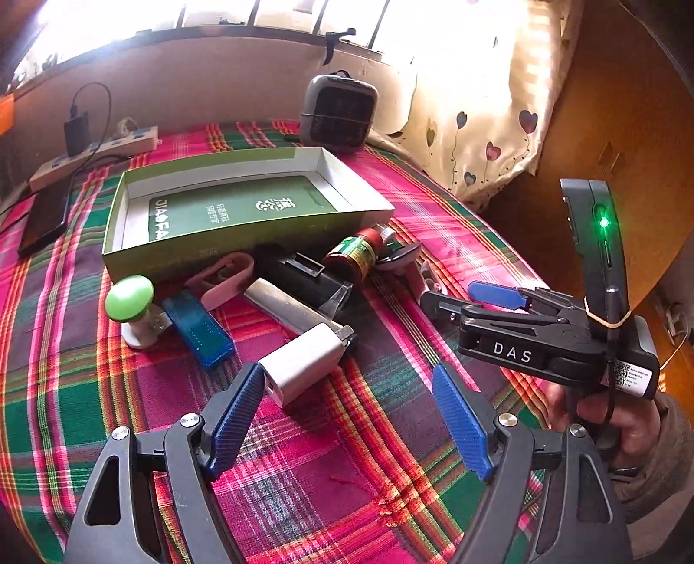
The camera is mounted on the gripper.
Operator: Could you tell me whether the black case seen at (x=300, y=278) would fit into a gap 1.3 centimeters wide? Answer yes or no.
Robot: No.
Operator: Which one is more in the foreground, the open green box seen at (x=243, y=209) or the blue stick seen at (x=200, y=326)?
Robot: The blue stick is closer to the camera.
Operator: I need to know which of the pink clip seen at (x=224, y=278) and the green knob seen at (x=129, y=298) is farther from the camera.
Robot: The pink clip sits farther back.
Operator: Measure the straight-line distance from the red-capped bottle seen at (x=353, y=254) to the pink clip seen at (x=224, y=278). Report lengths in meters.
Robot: Looks like 0.089 meters.
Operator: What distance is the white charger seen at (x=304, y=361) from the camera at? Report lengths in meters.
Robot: 0.120 meters or so.
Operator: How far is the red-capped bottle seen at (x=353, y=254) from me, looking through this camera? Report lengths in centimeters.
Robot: It's roughly 18.3 centimeters from the lens.
